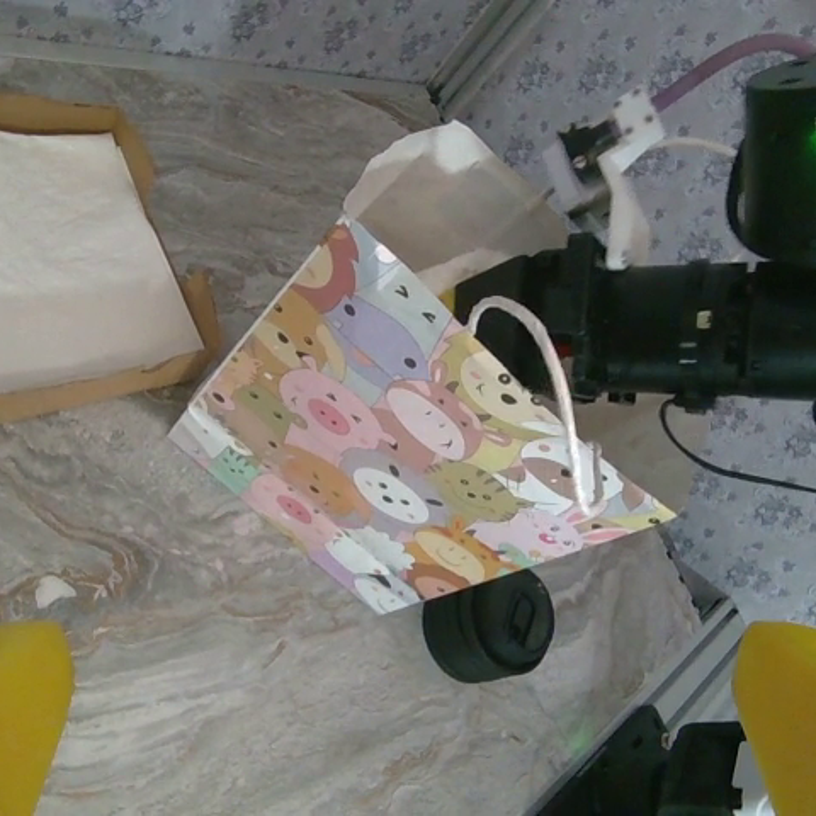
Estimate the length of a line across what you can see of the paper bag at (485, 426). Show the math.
Actual size ≈ 20.4 cm
Opposite edges: (301, 269), (617, 538)
Apparent size = √((617 - 301)² + (538 - 269)²) = 415 px
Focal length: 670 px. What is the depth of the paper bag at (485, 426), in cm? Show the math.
Depth = focal length × actual size / apparent size = 670 × 20.4 / 415 = 32.9 cm
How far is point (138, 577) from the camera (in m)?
0.427
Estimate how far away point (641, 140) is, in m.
0.280
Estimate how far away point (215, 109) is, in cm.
62.6
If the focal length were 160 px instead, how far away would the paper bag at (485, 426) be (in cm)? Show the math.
Depth = focal length × actual size / apparent size = 160 × 20.4 / 415 = 7.9 cm
